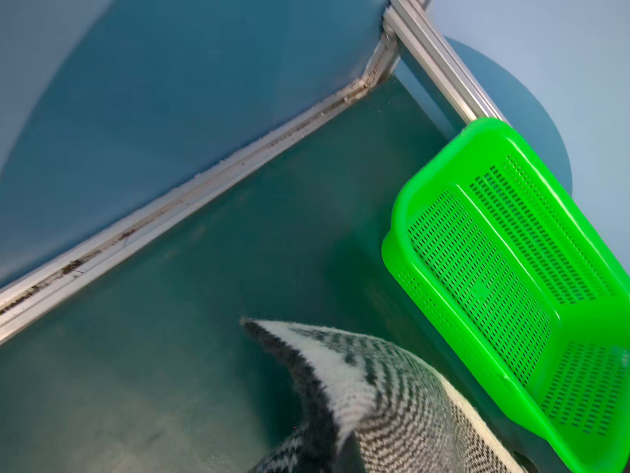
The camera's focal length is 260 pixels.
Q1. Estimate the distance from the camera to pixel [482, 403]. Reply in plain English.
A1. The image puts pixel [482, 403] at a depth of 33.7 cm.

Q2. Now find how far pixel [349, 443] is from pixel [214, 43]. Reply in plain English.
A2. The actual distance between pixel [214, 43] and pixel [349, 443] is close to 25.7 cm.

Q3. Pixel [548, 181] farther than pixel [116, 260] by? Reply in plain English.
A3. Taking pixel [116, 260] as the reference, pixel [548, 181] is farther away by 6.0 cm.

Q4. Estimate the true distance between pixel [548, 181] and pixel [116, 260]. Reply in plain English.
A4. From pixel [548, 181] to pixel [116, 260] it is 50.3 cm.

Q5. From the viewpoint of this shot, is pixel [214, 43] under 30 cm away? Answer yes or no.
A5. Yes.

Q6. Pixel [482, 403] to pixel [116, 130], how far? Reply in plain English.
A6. Measured in 3D, the distance from pixel [482, 403] to pixel [116, 130] is 49.3 cm.

